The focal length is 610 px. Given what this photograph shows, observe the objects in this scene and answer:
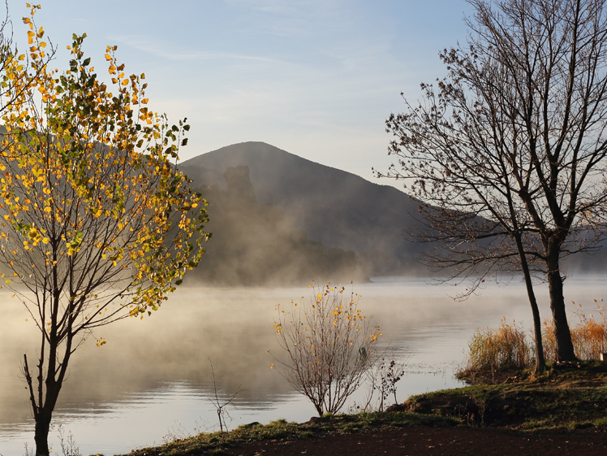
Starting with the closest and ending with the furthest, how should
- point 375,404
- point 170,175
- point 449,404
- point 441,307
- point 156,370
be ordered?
point 170,175
point 449,404
point 375,404
point 156,370
point 441,307

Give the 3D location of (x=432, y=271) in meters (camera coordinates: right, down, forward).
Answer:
(3.31, 1.10, 15.73)

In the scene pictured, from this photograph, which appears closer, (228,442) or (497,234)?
(228,442)

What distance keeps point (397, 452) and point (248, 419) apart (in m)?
7.44

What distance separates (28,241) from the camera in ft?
27.3

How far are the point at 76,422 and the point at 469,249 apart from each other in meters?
10.7

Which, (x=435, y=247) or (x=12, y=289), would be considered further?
(x=435, y=247)

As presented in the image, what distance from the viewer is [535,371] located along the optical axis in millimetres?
13961

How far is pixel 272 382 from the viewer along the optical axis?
20.0 metres

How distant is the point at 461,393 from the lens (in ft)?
39.8

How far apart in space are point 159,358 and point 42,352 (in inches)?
701

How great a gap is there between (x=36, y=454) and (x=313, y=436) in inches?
155

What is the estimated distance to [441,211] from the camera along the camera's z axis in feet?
47.6

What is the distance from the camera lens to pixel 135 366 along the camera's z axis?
2473 cm

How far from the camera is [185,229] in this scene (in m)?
8.53

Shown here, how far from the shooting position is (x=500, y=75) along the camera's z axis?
14.6m

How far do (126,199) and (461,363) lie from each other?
15.0 meters

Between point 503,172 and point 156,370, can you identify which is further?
point 156,370

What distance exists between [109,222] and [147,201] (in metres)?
0.67

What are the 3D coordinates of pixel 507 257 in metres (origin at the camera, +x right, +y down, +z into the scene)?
(5.08, 0.73, 15.33)

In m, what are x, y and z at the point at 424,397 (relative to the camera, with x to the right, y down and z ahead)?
(2.32, 3.24, 11.80)

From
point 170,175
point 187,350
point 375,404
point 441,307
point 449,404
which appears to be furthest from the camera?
point 441,307

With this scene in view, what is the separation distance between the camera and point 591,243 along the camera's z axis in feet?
50.1
